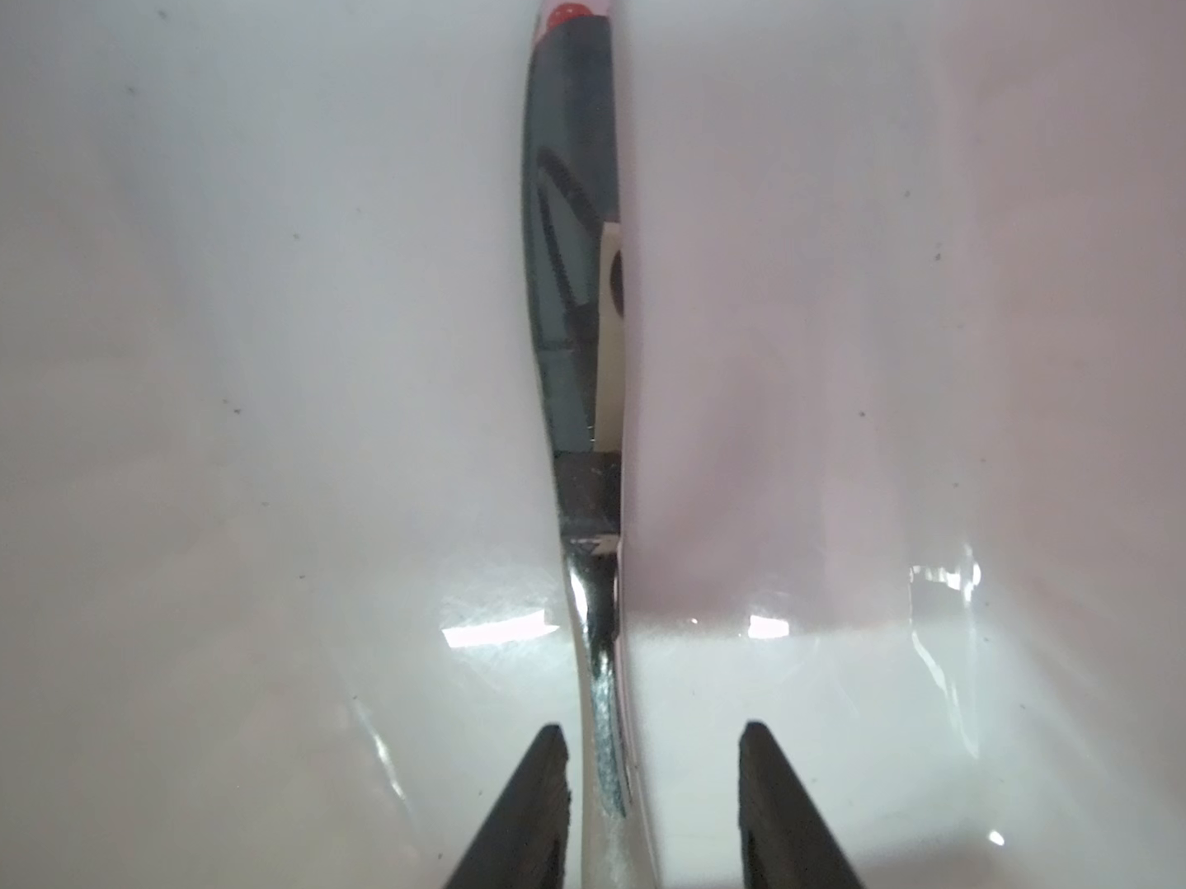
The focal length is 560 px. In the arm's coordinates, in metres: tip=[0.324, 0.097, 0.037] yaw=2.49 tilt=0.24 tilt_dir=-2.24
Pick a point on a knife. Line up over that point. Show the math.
Knife: at (577, 346)
Going straight down, the gripper lands at: (648, 674)
Offset right in the image ≈ -0.012 m
Offset up in the image ≈ 0.064 m
Image right, in the arm's axes = (cos(yaw), sin(yaw)) = (cos(2.49), sin(2.49)) = (-0.795, 0.606)
Image up, in the arm's axes = (-sin(yaw), cos(yaw)) = (-0.606, -0.795)
Move = offset right · image right + offset up · image up = -0.012 · (-0.795, 0.606) + 0.064 · (-0.606, -0.795) = (-0.029, -0.058) m
Goal = tip + move = (0.324, 0.097) + (-0.029, -0.058) = (0.295, 0.039) m
Distance to move = √((-0.029)² + (-0.058)²) = 0.065 m
Lined up to begin with (within 0.02 m)? 0.065 ≥ 0.02, so no
